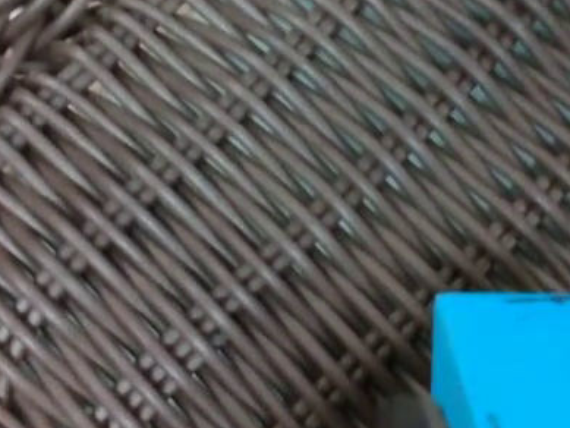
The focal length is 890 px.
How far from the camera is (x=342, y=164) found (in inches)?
6.09

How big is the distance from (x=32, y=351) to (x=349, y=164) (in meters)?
0.062

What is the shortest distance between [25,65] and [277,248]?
0.055 m

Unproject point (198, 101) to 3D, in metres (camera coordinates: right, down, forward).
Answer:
(-0.015, -0.020, 0.159)

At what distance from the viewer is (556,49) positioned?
0.515 ft

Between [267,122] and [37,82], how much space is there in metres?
0.041

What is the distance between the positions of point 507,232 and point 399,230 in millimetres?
19

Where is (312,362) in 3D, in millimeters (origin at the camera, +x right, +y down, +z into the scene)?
(5, 25, 149)

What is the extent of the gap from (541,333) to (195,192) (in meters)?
0.075

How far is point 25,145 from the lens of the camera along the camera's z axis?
158 millimetres

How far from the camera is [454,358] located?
3.71 inches

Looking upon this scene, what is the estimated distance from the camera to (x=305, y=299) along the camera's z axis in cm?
15.1

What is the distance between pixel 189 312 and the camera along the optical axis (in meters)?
0.153

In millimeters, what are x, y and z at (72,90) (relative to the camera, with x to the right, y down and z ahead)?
(-37, -22, 158)

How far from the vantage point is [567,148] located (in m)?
0.153

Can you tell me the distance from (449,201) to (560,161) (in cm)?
2.0

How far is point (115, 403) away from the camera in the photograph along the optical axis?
5.82 inches

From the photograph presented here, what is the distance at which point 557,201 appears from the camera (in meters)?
0.152
